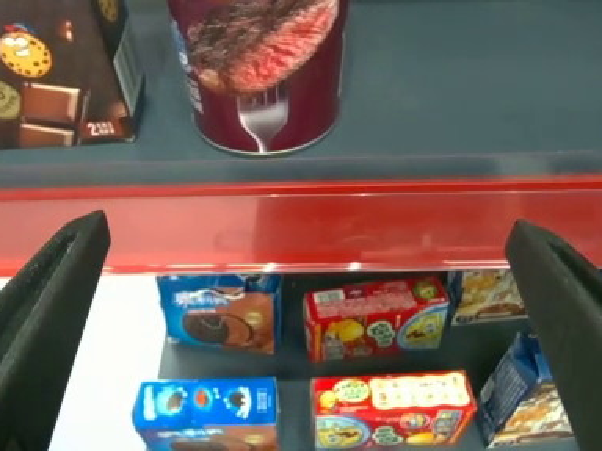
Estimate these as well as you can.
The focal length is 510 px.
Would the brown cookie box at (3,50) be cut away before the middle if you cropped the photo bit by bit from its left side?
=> yes
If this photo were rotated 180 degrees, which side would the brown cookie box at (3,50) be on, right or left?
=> right
